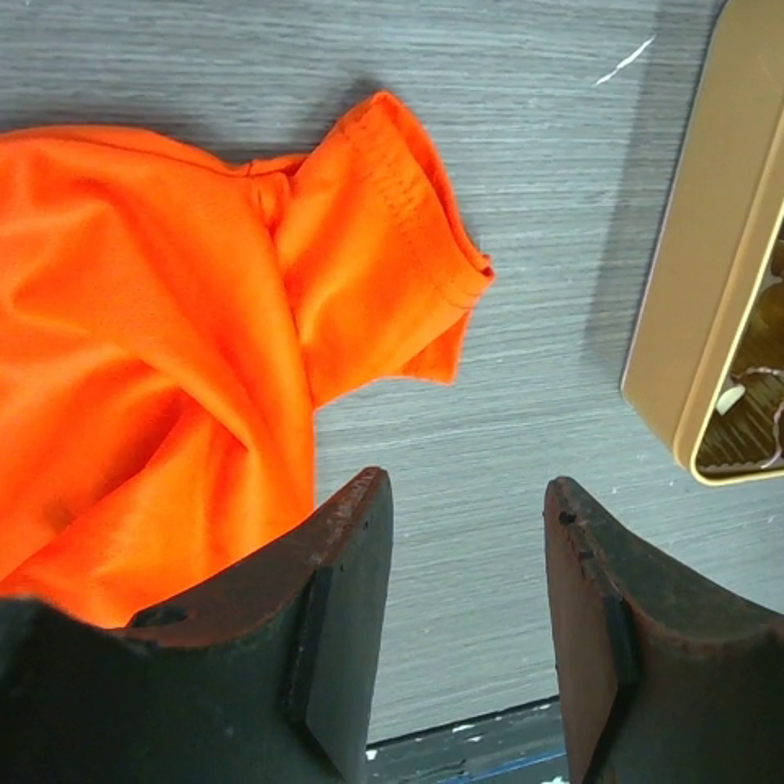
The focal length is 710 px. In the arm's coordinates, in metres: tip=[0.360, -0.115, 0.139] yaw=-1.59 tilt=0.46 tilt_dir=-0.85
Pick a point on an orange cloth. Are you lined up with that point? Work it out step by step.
Orange cloth: pixel (89, 306)
Going straight down, the gripper lands at: (361, 296)
Offset right in the image ≈ -0.078 m
Offset up in the image ≈ 0.010 m
Image right, in the arm's axes = (cos(yaw), sin(yaw)) = (cos(-1.59), sin(-1.59)) = (-0.019, -1.000)
Image up, in the arm's axes = (-sin(yaw), cos(yaw)) = (1.000, -0.019)
Move = offset right × image right + offset up × image up = -0.078 × (-0.019, -1.000) + 0.010 × (1.000, -0.019) = (0.011, 0.078) m
Target = tip + move = (0.360, -0.115) + (0.011, 0.078) = (0.371, -0.037) m
Length of the move = √(0.011² + 0.078²) = 0.079 m
Lined up (within 0.02 m)? 0.079 ≥ 0.02, so no
